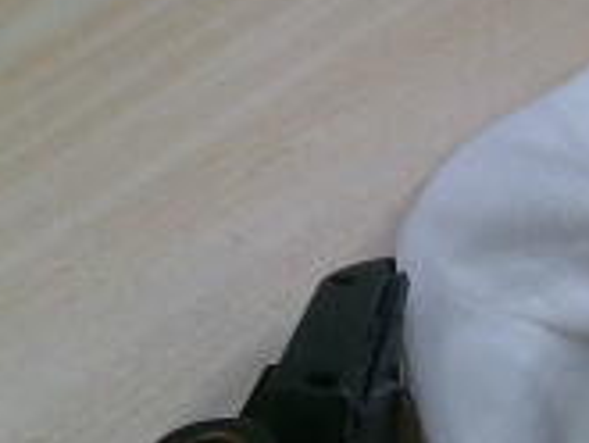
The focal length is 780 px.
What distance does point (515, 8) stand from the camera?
151mm

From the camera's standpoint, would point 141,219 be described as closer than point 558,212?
No

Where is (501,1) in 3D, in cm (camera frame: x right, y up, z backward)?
(4.1, 4.4, -15.2)

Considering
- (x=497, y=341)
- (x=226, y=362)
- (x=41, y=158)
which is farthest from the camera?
(x=41, y=158)

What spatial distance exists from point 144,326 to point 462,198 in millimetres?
51

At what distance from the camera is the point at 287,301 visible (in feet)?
0.400

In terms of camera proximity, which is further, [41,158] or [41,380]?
[41,158]

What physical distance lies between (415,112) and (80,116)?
57mm

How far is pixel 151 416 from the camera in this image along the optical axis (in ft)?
0.376

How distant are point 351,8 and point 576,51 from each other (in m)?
0.044

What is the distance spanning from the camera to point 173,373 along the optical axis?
0.118m

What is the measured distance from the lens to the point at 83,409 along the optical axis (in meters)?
0.116

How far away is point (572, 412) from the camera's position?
0.298ft

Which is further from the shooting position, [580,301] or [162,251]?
[162,251]

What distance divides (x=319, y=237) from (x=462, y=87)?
0.041 m

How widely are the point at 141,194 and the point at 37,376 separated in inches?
1.28

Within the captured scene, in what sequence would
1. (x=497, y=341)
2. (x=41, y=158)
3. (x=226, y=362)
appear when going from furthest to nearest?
(x=41, y=158) → (x=226, y=362) → (x=497, y=341)

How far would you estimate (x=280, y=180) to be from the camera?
0.439 feet

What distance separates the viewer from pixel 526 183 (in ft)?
0.353

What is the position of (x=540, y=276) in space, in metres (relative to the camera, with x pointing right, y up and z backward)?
(0.033, -0.007, -0.101)

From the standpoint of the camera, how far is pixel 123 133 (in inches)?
5.55

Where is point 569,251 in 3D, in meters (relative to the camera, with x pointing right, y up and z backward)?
(0.037, -0.004, -0.101)
